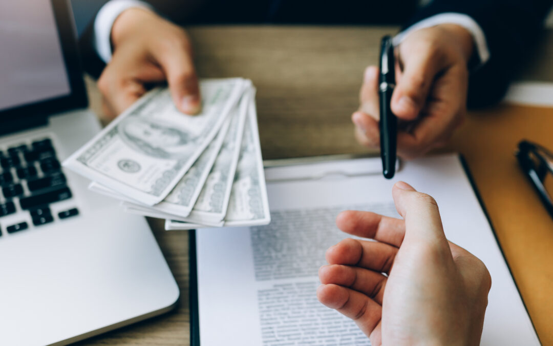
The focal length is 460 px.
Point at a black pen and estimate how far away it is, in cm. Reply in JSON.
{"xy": [386, 108], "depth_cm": 36.4}
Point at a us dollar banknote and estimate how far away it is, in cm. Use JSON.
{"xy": [154, 143], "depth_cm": 36.6}
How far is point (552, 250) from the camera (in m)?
0.341
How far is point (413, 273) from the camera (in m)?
0.261
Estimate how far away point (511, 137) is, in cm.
41.6
